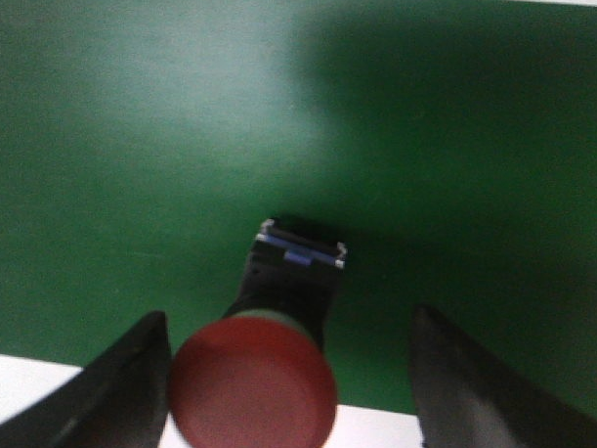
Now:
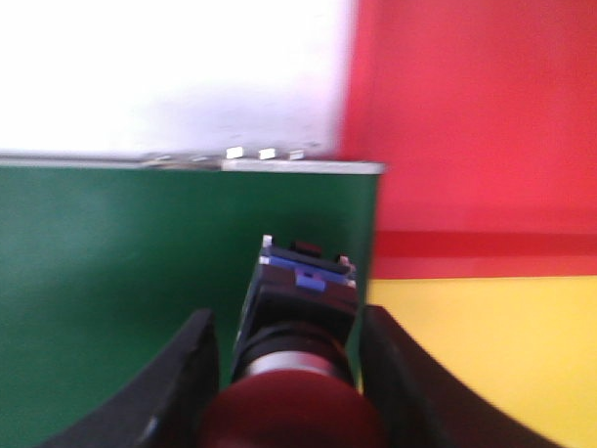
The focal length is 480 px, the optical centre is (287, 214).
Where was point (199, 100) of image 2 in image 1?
out of view
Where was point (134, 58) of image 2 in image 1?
out of view
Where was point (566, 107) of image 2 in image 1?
out of view
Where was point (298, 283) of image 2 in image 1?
moved
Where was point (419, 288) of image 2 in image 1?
out of view
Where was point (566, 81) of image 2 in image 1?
out of view
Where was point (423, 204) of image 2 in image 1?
out of view
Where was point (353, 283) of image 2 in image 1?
moved
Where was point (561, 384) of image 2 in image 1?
out of view
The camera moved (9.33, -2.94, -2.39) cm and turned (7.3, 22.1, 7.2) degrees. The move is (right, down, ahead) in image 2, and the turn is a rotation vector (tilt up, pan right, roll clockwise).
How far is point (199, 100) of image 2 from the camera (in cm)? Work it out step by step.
Same point in image 1: out of view, so can't triangulate
Estimated depth ≈ 26.9 cm
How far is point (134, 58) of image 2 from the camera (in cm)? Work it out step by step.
Same point in image 1: out of view, so can't triangulate
Estimated depth ≈ 25.7 cm
